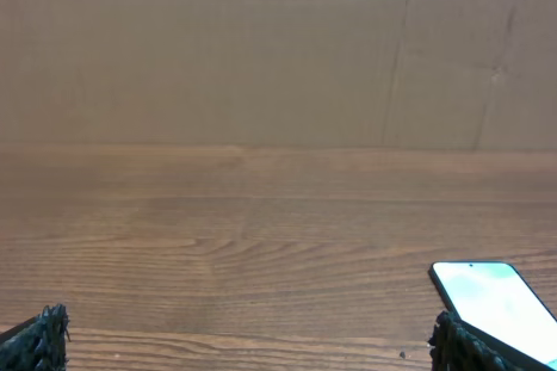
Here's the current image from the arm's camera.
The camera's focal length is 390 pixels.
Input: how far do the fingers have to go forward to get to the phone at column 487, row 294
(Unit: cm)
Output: roughly 18.3 cm
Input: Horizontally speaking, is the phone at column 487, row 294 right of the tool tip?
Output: yes
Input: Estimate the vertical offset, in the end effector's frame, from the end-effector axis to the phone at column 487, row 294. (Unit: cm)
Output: down 14.2 cm
